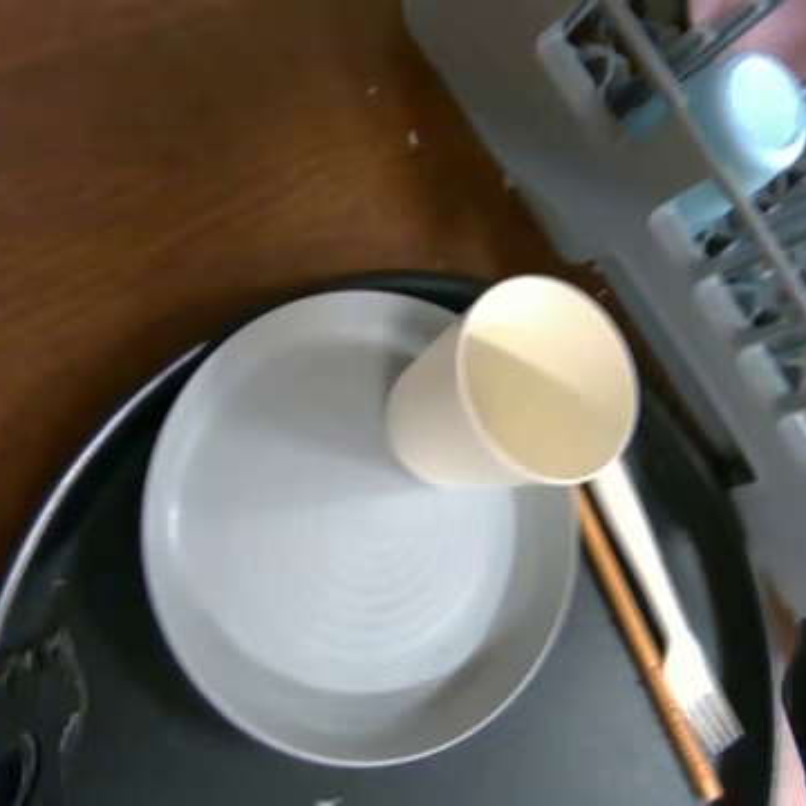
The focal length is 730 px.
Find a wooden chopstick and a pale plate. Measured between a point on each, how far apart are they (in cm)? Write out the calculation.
Wooden chopstick: at (594, 533), depth: about 35.6 cm
Pale plate: at (359, 592), depth: about 30.1 cm
Offset in the image plane: about 11.0 cm
Depth offset = 35.6 - 30.1 = 5.5 cm
Straight-line distance = sqrt(offset in the image plane^2 + depth offset^2) = sqrt(11.0^2 + 5.5^2) = 12.3 cm
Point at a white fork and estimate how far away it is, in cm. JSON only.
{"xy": [692, 683], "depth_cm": 36.3}
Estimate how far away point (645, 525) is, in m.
0.369
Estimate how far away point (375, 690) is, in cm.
29.5
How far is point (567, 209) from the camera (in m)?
0.373
